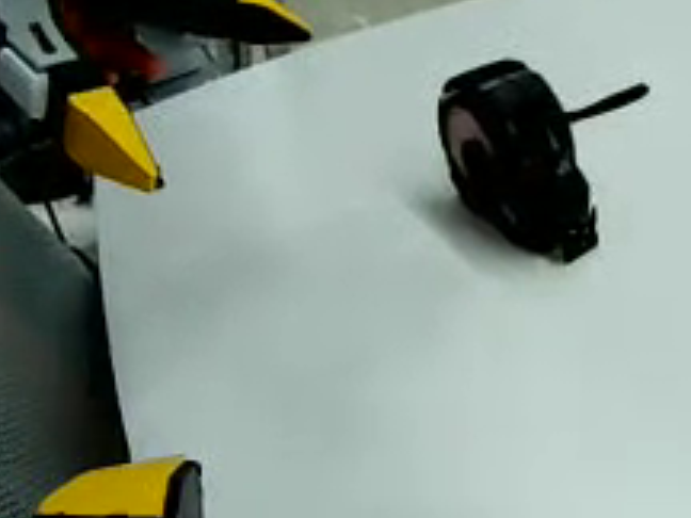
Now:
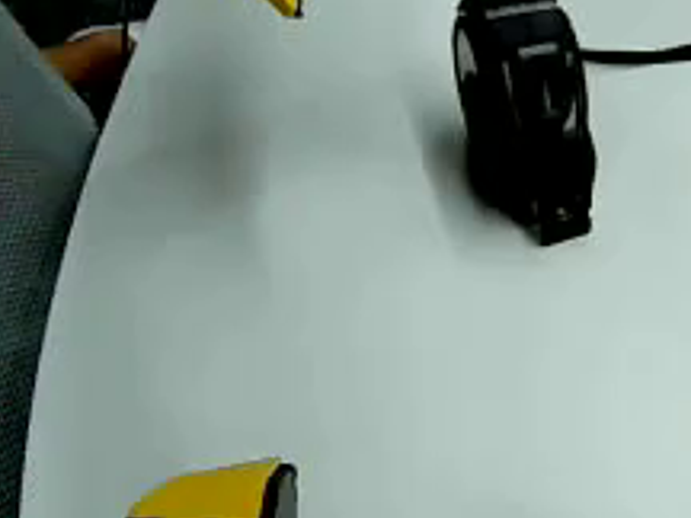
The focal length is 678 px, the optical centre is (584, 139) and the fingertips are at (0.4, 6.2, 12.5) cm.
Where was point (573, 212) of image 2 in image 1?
[582, 231]
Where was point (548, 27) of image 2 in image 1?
[535, 86]
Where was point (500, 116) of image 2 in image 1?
[508, 165]
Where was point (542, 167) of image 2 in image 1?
[549, 201]
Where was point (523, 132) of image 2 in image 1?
[531, 172]
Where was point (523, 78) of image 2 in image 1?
[526, 128]
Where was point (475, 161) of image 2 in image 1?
[487, 210]
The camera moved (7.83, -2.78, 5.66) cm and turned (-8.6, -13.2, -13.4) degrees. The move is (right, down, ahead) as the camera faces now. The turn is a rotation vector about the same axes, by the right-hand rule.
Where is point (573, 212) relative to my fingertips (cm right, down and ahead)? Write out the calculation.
In image 1: (582, 231)
Lens distortion: small
Without the rotation = (582, 231) rotated by (8.6, 13.2, 13.4) degrees = (729, 146)
Disparity in x = 729 - 573 = 156 px
Pixels from centre = 729 - 584 = 145 px
Depth = (focal length * move right - pixels from centre * move ahead) / disparity = (678 * 7.83 - 145 * 5.66) / 156 = (5308.74 - 820.7) / 156 = 4488.04 / 156 = 28.8 cm
Right of the camera = (x - centre x) * depth / focal length = (573 - 584) * 28.8 / 678 = -0.5 cm
Down from the camera = (y - centre y) * depth / focal length = (212 - 139) * 28.8 / 678 = 3.1 cm
From the fingertips = (right, down, depth) - fingertips = (-0.5, 3.1, 28.8) - (0.4, 6.2, 12.5) = (-0.9, -3.1, 16.3) cm
Would closing now pinch that exact spot? no
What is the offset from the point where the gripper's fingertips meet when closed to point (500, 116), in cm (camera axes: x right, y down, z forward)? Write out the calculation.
In image 1: (508, 165)
Lens distortion: small
Without the rotation = (508, 165) rotated by (8.6, 13.2, 13.4) degrees = (672, 63)
Disparity in x = 672 - 500 = 172 px
Pixels from centre = 672 - 584 = 88 px
Depth = (focal length * move right - pixels from centre * move ahead) / disparity = (678 * 7.83 - 88 * 5.66) / 172 = (5308.74 - 498.08) / 172 = 4810.66 / 172 = 28.0 cm
Right of the camera = (x - centre x) * depth / focal length = (500 - 584) * 28.0 / 678 = -3.5 cm
Down from the camera = (y - centre y) * depth / focal length = (116 - 139) * 28.0 / 678 = -0.9 cm
From the fingertips = (right, down, depth) - fingertips = (-3.5, -0.9, 28.0) - (0.4, 6.2, 12.5) = (-3.9, -7.1, 15.5) cm
Would closing now pinch that exact spot? no
